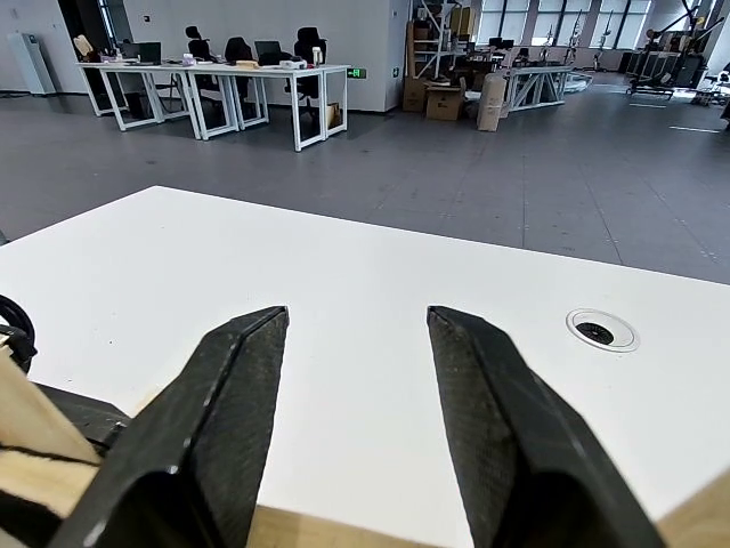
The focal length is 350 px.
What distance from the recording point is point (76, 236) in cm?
47.4

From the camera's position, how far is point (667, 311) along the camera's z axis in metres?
0.34

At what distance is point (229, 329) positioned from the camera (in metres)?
0.07

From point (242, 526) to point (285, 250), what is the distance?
15.63 inches

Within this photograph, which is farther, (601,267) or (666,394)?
(601,267)

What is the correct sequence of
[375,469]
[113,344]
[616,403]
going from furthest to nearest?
[113,344] → [616,403] → [375,469]

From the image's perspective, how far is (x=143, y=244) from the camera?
0.46 metres

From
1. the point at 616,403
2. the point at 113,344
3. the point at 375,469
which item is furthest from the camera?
the point at 113,344

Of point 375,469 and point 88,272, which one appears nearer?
point 375,469

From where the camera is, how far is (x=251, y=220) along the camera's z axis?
20.27 inches

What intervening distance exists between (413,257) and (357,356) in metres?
0.18

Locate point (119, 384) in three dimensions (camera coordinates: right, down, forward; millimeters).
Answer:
(-186, 67, 270)

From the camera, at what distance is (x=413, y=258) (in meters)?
0.42

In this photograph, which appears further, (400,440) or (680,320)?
(680,320)

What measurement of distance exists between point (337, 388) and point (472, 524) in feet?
0.66

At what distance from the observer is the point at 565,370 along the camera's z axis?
0.28 m

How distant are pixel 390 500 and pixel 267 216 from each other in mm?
436

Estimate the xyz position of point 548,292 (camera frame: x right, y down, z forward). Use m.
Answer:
(0.198, -0.005, 0.366)

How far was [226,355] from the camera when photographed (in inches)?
2.63

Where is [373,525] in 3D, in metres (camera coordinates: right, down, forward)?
(0.007, 0.121, 0.184)

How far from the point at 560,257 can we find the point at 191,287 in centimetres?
43.0

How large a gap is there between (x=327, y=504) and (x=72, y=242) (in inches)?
19.25

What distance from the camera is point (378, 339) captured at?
30.9 cm
